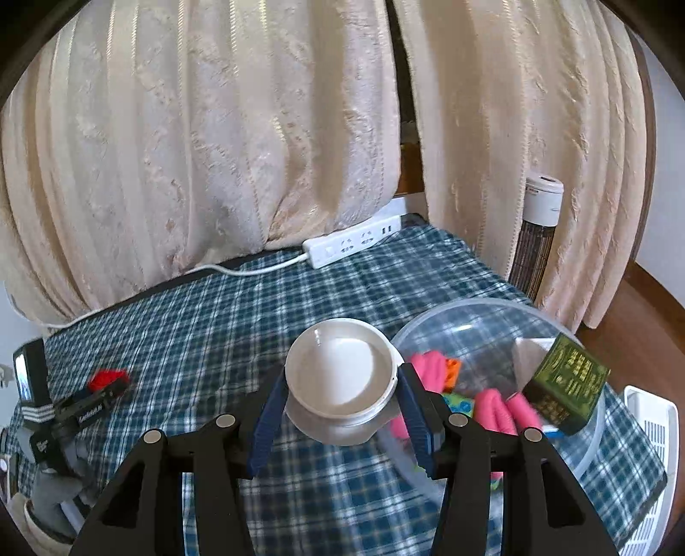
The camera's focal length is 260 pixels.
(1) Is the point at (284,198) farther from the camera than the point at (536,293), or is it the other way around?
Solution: The point at (536,293).
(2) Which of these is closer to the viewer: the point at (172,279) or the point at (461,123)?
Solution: The point at (461,123).
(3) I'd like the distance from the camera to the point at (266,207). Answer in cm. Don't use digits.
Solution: Forty-three centimetres.
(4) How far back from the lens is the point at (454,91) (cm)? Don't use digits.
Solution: Thirty-six centimetres.
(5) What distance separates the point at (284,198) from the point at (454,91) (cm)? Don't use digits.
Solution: Forty centimetres.
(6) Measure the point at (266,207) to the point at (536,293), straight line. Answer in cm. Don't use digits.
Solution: Sixty-nine centimetres.
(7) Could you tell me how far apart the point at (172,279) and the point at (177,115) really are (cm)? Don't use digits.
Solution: Thirty-six centimetres.
